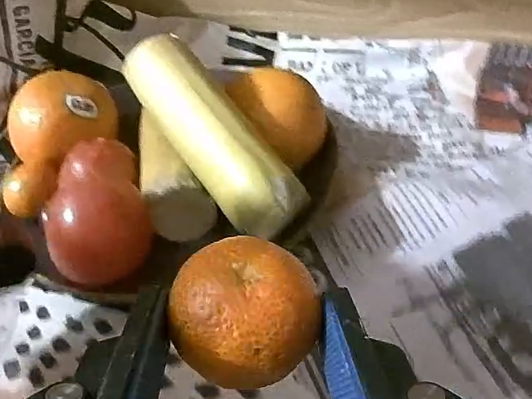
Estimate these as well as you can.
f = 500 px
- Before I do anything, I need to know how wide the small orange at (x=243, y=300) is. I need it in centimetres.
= 3.5
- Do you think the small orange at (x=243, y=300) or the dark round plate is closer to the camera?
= small orange
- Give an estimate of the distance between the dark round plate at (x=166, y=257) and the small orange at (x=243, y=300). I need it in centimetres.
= 13.2
